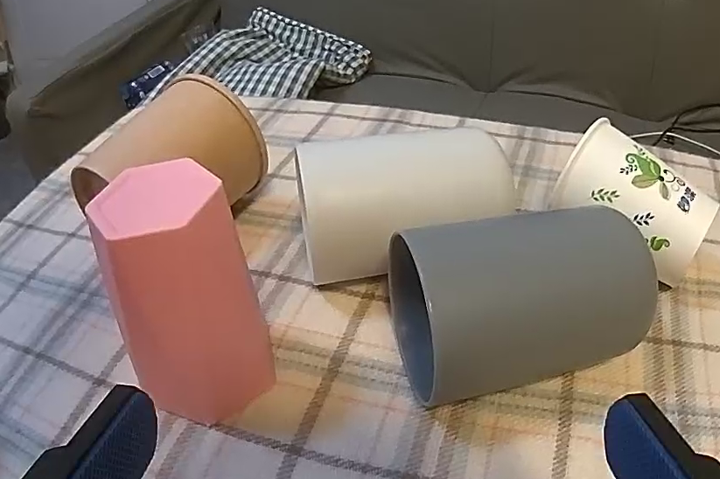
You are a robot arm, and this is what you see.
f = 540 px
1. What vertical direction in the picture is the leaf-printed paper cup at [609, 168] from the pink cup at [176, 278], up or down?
up
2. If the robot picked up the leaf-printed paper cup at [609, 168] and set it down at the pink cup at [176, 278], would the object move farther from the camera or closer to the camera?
closer
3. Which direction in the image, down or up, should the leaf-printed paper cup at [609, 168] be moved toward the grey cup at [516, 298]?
down
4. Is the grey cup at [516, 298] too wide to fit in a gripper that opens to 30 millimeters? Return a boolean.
true
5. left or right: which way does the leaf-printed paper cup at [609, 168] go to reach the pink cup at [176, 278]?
left
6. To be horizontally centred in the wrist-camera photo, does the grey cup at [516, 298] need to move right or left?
left
